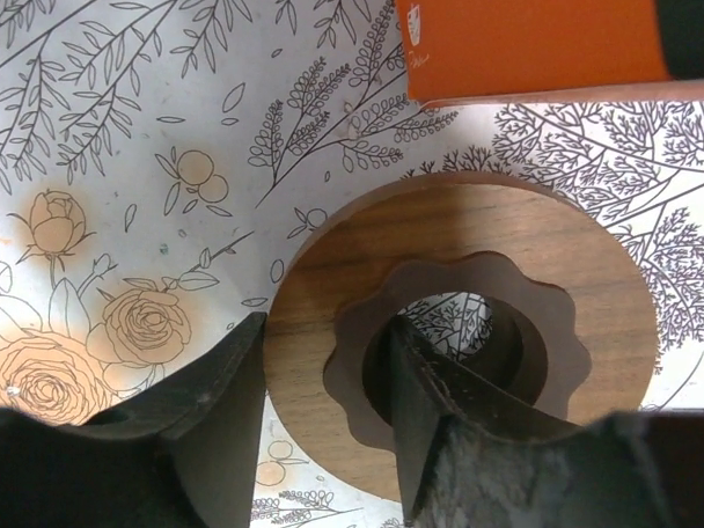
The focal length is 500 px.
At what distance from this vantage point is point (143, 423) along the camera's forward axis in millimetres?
70

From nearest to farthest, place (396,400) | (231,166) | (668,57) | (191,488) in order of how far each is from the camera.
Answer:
(668,57) → (191,488) → (396,400) → (231,166)

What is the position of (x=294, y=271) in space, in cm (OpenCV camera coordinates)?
(-1.4, 0.2, 12.4)

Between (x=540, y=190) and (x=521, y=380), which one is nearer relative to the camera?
(x=540, y=190)

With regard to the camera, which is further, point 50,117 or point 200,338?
point 200,338

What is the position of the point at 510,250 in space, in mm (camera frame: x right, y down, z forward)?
(38, -3, 122)

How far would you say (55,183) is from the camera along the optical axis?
0.447 ft

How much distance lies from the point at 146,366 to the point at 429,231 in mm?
99

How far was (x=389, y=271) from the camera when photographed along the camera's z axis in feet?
0.407

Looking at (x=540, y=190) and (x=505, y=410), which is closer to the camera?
(x=505, y=410)

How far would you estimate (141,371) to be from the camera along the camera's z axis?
15.6cm

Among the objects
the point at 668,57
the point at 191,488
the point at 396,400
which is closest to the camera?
the point at 668,57

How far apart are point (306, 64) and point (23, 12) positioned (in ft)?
0.238

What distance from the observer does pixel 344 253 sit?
0.123 meters

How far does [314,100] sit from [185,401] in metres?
0.086

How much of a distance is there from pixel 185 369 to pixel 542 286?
3.37 inches

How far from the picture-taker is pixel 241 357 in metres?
0.105

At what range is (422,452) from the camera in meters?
0.086

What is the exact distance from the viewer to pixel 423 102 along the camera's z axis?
0.410 ft

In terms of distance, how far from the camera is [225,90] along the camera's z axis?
5.18 inches

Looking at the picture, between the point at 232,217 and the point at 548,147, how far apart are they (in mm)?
91

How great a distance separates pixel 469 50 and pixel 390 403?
3.79 inches

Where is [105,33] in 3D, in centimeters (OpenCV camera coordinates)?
(-6.3, -5.9, 12.5)
